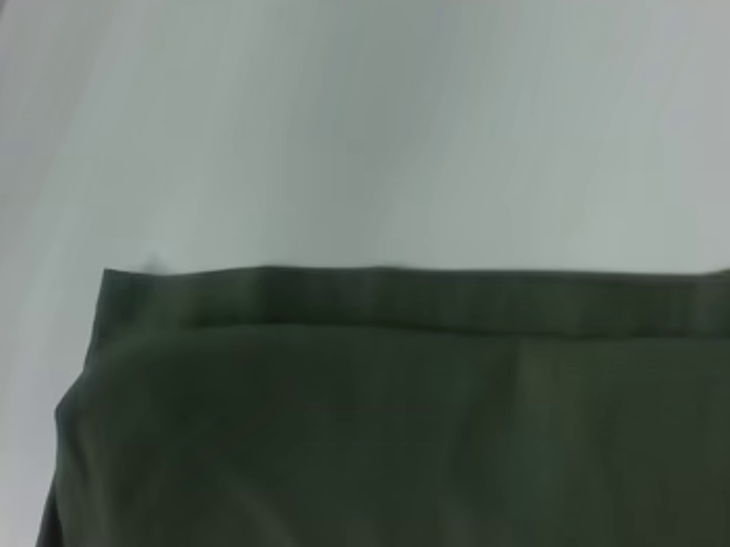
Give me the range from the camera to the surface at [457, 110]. About 0.466 meters from the camera.
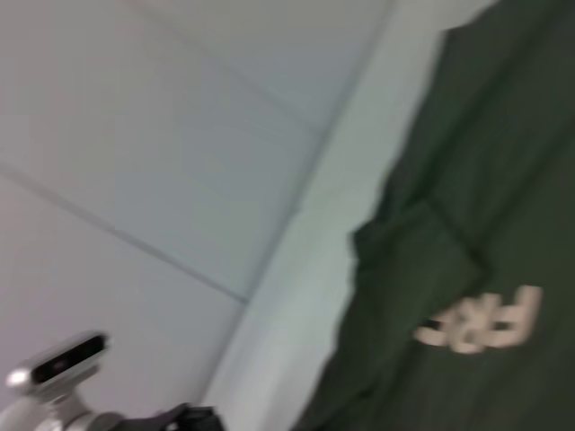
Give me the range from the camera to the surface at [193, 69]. About 1.089 meters from the camera.
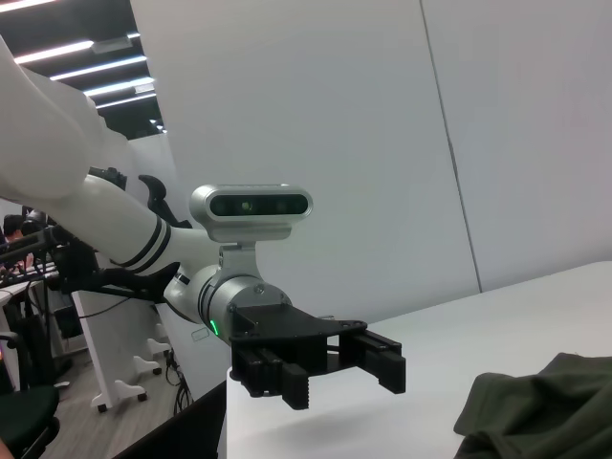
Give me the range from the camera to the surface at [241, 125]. About 0.849 meters from the camera.
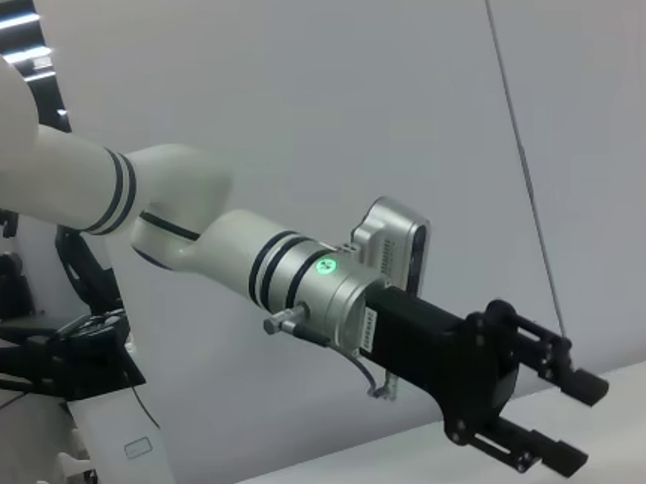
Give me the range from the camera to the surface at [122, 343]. About 1.845 meters from the camera.
